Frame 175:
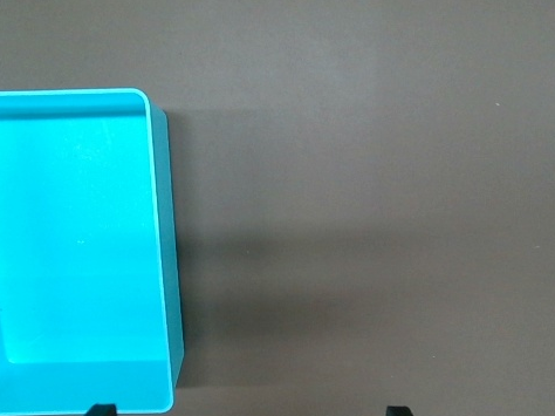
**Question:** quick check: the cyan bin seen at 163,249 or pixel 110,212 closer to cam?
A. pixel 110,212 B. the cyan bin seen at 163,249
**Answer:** B

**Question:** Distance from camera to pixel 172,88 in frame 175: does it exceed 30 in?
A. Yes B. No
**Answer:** B

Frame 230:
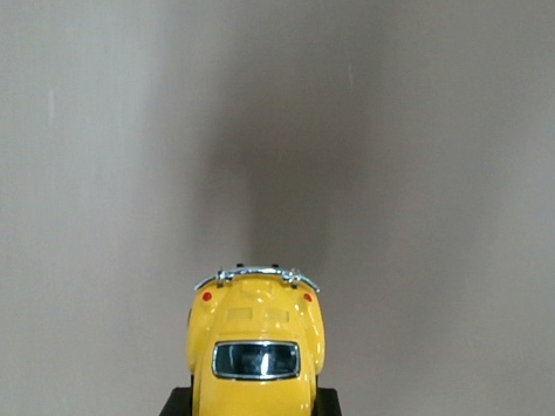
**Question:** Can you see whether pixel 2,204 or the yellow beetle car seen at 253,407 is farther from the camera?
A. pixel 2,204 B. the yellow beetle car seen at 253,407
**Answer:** A

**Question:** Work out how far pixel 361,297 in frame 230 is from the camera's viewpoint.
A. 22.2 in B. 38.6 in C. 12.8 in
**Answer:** C

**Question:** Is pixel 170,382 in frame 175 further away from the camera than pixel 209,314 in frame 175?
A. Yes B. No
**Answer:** B

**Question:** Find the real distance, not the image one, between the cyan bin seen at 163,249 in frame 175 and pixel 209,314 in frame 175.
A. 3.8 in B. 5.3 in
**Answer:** B

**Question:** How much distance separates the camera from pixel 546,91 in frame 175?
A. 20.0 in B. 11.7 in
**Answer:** A

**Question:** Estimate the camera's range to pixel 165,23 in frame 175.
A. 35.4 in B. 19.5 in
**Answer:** B

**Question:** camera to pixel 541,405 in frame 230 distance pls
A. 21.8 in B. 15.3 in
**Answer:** B

